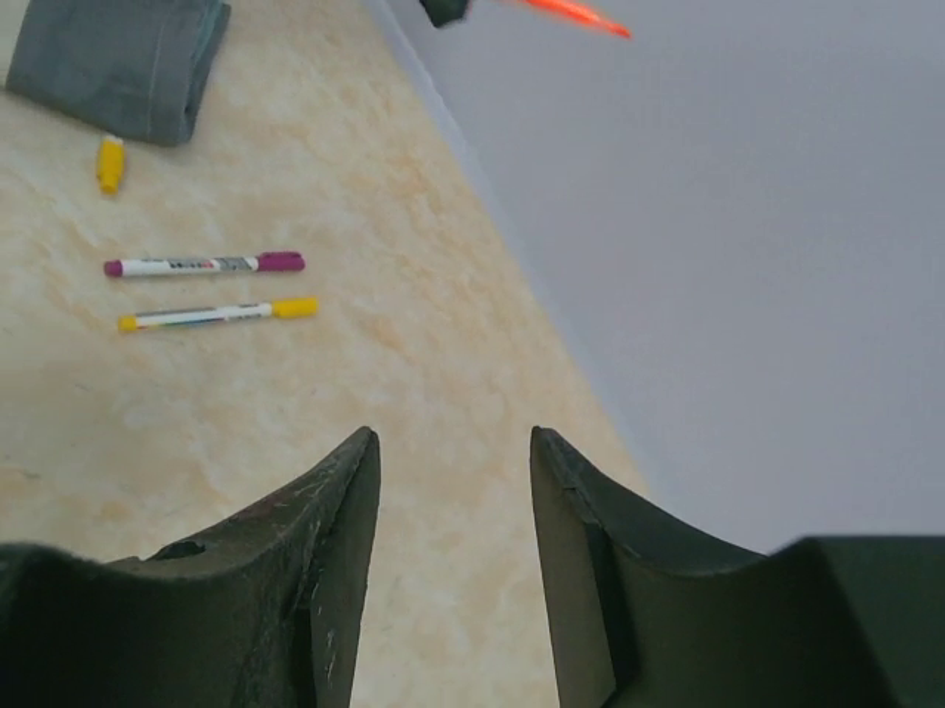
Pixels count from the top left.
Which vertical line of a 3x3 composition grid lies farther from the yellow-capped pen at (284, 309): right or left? right
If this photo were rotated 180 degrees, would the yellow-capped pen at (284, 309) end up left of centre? no
